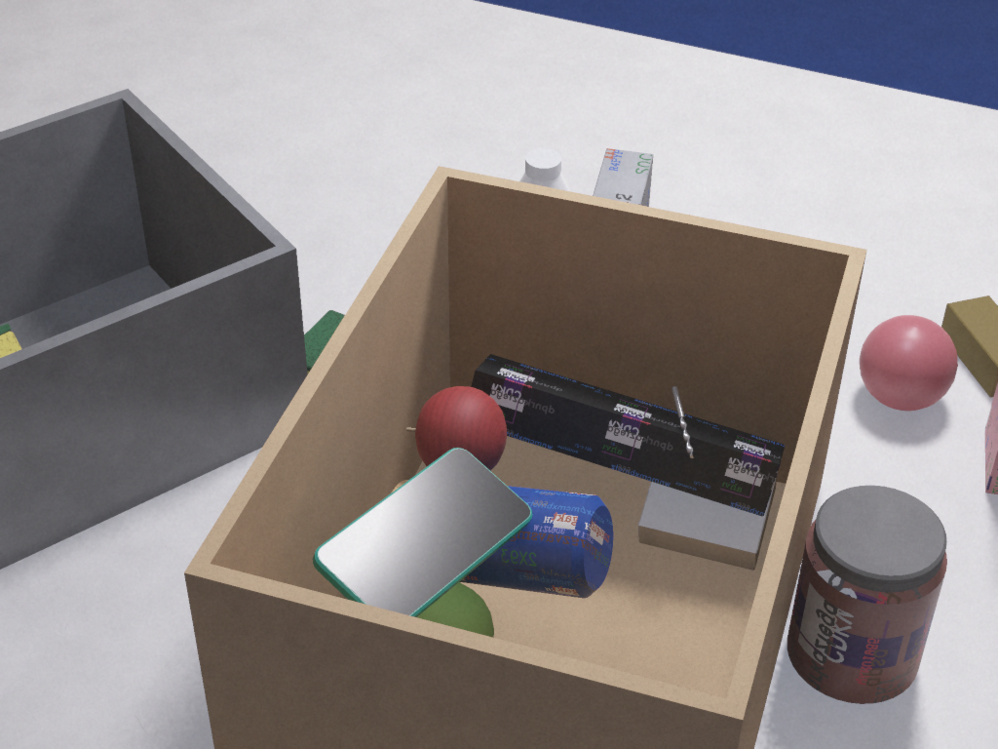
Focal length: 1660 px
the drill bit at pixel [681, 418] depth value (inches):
44.7
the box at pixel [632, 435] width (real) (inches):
2.1
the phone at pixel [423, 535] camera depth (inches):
39.1
